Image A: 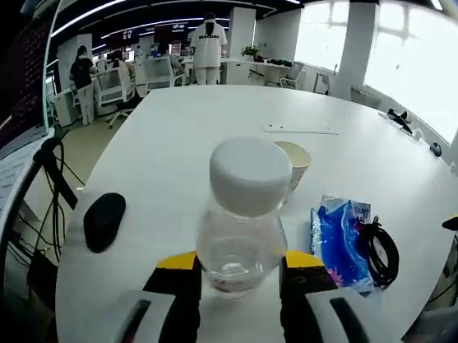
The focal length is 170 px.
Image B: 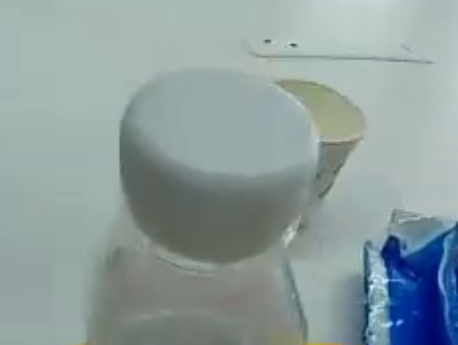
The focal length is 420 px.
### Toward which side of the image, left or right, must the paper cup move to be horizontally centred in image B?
Left

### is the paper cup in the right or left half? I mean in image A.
Right

